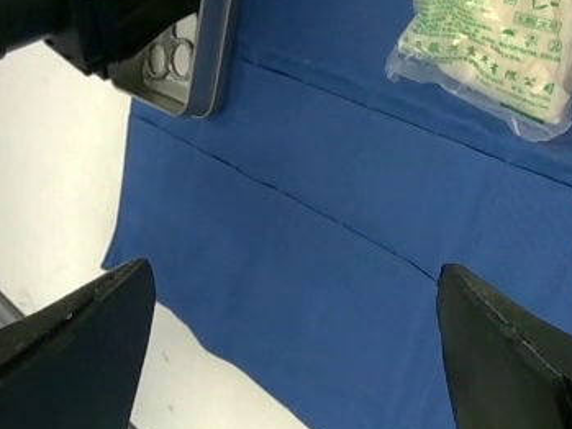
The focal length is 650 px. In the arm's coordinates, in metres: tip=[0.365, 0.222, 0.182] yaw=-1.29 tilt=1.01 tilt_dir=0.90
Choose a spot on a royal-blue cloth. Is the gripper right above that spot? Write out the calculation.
Royal-blue cloth: pixel (295, 218)
Spot straight below the gripper: (570, 208)
Error right in the picture ≈ -0.159 m
Error up in the picture ≈ -0.020 m
Picture right, in the arm's axes = (cos(yaw), sin(yaw)) = (cos(-1.29), sin(-1.29)) = (0.277, -0.961)
Picture up, in the arm's axes = (-sin(yaw), cos(yaw)) = (0.961, 0.277)
Move = error right × picture right + error up × picture up = -0.159 × (0.277, -0.961) + (-0.020) × (0.961, 0.277) = (-0.063, 0.147) m
Target = tip + move = (0.365, 0.222) + (-0.063, 0.147) = (0.302, 0.369) m
Length of the move = √((-0.063)² + 0.147²) = 0.160 m
Lined up (within 0.02 m)? 0.160 ≥ 0.02, so no
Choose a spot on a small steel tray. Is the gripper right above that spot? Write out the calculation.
Small steel tray: pixel (187, 54)
Spot straight below the gripper: (570, 208)
Error right in the picture ≈ -0.246 m
Error up in the picture ≈ 0.080 m
Picture right, in the arm's axes = (cos(yaw), sin(yaw)) = (cos(-1.29), sin(-1.29)) = (0.277, -0.961)
Picture up, in the arm's axes = (-sin(yaw), cos(yaw)) = (0.961, 0.277)
Move = error right × picture right + error up × picture up = -0.246 × (0.277, -0.961) + 0.080 × (0.961, 0.277) = (0.009, 0.259) m
Target = tip + move = (0.365, 0.222) + (0.009, 0.259) = (0.374, 0.481) m
Length of the move = √(0.009² + 0.259²) = 0.259 m
Lined up (within 0.02 m)? 0.259 ≥ 0.02, so no
